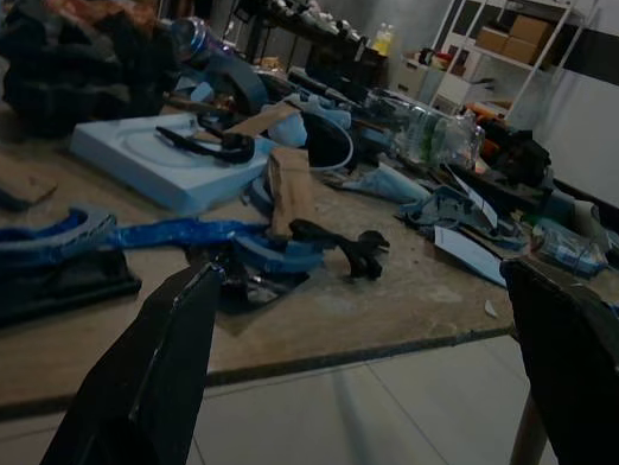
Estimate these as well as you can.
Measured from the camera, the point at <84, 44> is 39.3 cm away.
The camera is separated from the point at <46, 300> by 22.4 cm.
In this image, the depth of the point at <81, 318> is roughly 22.9 cm.
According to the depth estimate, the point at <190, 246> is 30.9 cm from the camera.
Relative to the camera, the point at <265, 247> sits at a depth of 32.2 cm.
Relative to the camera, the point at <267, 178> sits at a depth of 42.1 cm.
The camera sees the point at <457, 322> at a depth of 32.9 cm.
